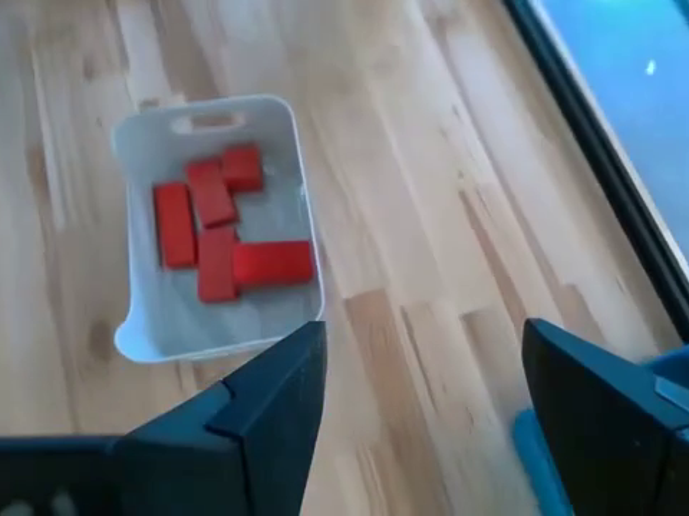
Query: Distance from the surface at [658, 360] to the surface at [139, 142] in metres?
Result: 0.47
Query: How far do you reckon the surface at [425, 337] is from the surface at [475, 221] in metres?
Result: 0.12
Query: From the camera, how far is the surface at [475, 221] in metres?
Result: 0.43
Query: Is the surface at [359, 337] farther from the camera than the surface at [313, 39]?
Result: nope
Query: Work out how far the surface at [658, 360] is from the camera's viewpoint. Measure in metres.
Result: 0.37
